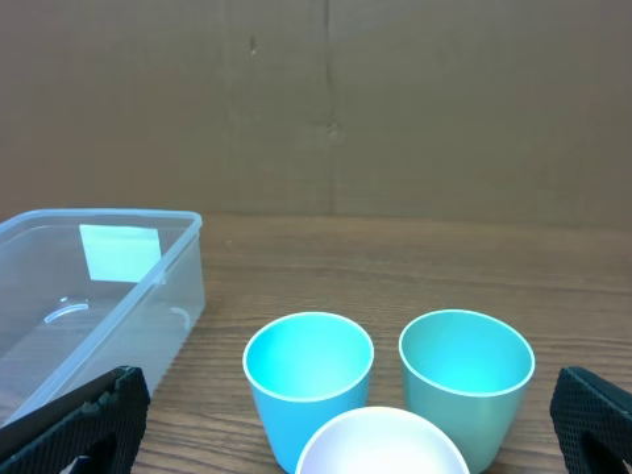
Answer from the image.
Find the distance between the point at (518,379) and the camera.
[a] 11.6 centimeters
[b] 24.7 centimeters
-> b
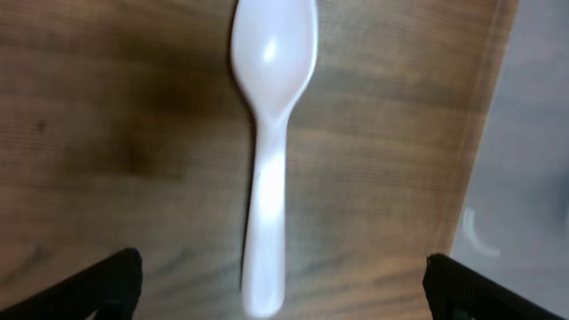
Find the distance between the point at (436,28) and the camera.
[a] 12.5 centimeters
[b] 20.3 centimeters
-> a
